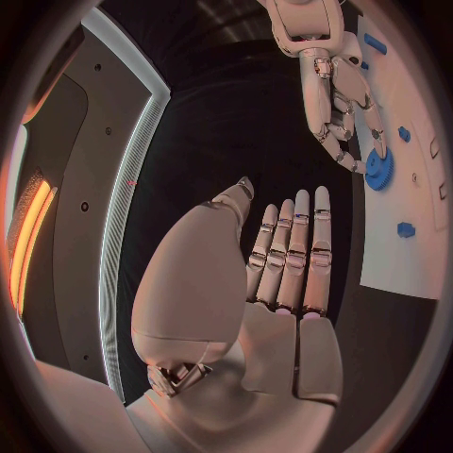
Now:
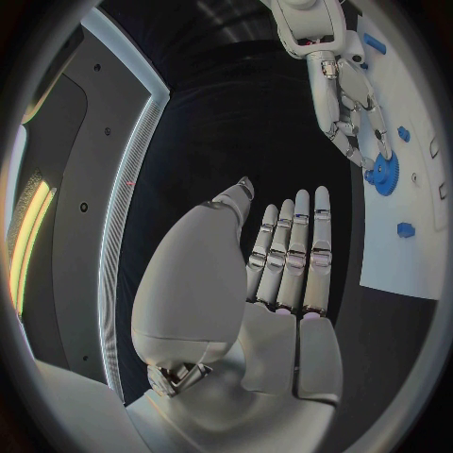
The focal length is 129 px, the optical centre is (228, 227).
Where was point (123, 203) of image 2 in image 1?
[124, 202]
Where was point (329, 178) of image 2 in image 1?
[329, 179]
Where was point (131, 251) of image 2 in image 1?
[132, 250]
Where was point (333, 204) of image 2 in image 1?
[333, 204]
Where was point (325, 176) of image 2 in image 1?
[325, 176]
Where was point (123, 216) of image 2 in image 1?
[124, 215]
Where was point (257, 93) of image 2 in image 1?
[257, 93]
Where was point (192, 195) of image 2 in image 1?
[193, 195]
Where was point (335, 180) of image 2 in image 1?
[335, 181]
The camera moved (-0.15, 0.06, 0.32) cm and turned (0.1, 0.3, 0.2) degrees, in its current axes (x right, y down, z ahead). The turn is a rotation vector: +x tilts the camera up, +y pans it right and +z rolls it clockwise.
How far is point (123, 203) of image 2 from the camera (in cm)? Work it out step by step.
Match in image 1: (124, 202)
Lens distortion: too large to triangulate
Estimated depth ~ 98.2 cm
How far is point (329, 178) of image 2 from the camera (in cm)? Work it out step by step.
Match in image 1: (329, 179)
Lens distortion: too large to triangulate
Estimated depth ~ 49.9 cm
